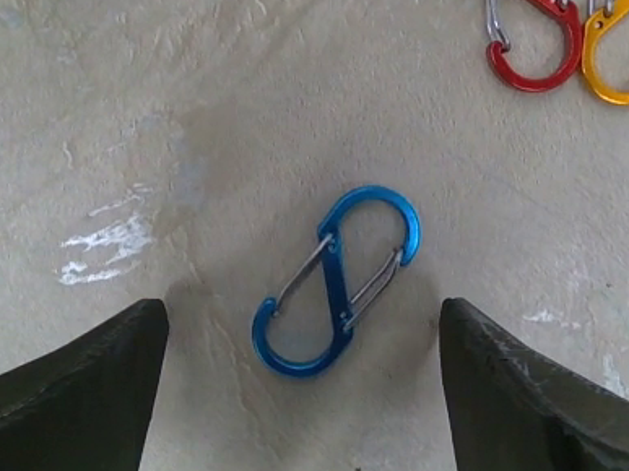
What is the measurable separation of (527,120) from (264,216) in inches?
2.68

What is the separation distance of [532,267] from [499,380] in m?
0.067

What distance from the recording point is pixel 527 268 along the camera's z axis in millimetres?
156

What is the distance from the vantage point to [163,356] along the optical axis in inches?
6.13

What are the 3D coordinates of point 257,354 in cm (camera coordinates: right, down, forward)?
(-1.4, 2.9, 15.7)

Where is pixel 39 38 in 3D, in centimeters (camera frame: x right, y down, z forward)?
(-6.4, -4.6, 14.7)

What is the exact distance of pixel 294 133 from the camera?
15.1 cm

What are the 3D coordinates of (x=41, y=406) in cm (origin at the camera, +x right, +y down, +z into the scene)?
(-3.6, 2.3, 8.5)

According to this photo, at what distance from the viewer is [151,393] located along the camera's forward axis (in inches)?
5.36

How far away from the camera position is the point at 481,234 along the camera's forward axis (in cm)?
15.5

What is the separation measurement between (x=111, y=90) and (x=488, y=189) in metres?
0.093

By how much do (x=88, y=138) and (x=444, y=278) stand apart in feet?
0.303

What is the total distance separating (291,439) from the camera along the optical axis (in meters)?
0.162

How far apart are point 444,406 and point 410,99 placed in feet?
0.254

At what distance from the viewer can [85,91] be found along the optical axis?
0.489 ft

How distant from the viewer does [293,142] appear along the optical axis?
5.95 inches

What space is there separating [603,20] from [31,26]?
0.438ft

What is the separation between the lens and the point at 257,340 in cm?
15.5
